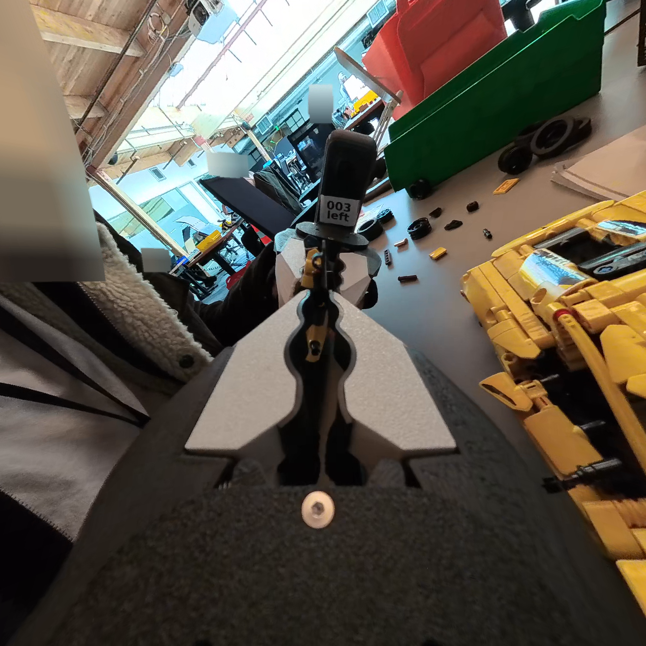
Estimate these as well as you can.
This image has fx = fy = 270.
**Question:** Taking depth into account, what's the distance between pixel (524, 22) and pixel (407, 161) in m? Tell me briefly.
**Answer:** Roughly 1.031 m in a straight line.

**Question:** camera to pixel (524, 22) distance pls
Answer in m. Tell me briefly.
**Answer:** Depth: 0.918 m.

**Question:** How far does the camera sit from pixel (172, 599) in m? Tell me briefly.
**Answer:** Estimated at 0.040 m.

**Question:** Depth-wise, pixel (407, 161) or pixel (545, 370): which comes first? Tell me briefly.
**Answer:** Looks like pixel (545, 370).

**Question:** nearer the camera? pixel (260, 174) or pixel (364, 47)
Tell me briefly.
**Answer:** It looks like pixel (260, 174) is nearer.

